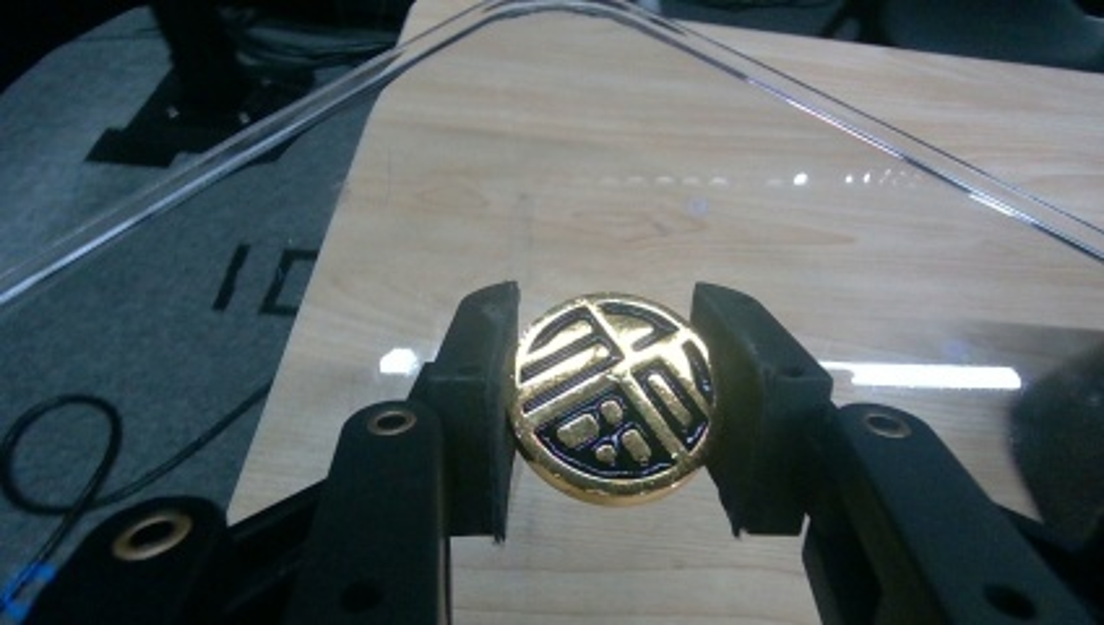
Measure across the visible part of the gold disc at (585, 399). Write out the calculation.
Real size ≈ 3.2 cm
Edge pixels: (511, 399), (714, 399)
Apparent size = 714 - 511 = 203 px
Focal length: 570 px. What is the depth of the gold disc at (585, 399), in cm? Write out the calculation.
Distance from the camera = focal length · real size / apparent size = 570 · 3.2 / 203 = 9.0 cm
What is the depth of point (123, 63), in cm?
126.3
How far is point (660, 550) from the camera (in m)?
0.17
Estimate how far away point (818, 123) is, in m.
0.32
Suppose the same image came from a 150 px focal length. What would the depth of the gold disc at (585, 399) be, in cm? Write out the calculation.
Distance from the camera = focal length · real size / apparent size = 150 · 3.2 / 203 = 2.4 cm
